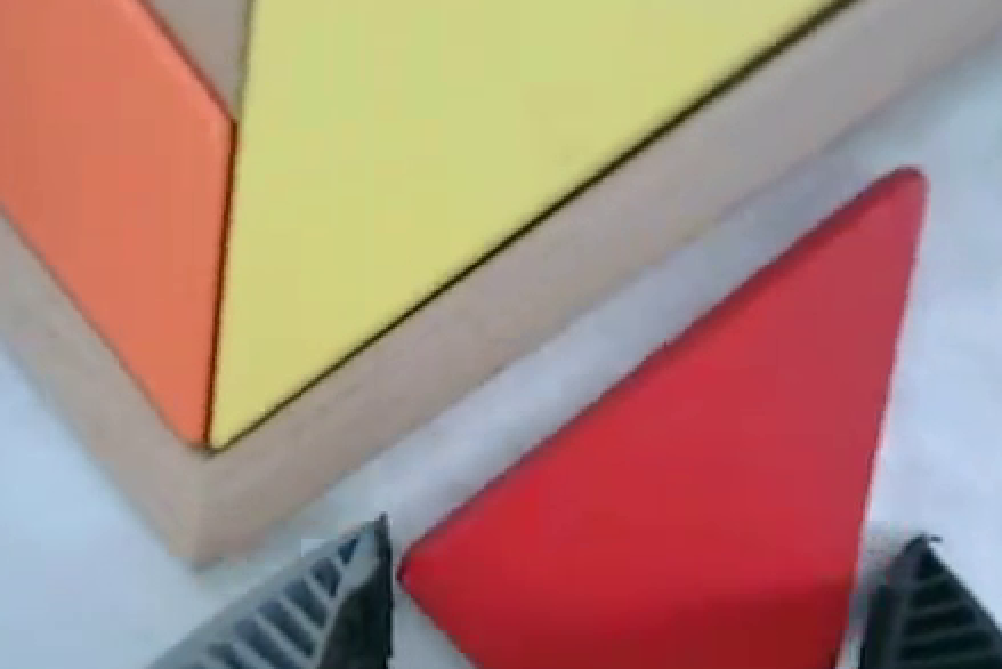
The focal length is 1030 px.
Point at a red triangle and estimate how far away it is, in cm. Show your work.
Location: (647, 581)
Opposite edges: (497, 482), (857, 553)
Apparent span = √((857 - 497)² + (553 - 482)²) = 367 px
Real span ≈ 4.1 cm
Depth = focal length · real span / apparent span = 1030 · 4.1 / 367 = 11.5 cm
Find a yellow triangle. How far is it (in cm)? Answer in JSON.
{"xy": [489, 3], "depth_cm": 10.7}
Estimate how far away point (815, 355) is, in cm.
10.9
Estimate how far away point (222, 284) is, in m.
0.116
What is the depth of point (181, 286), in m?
0.116
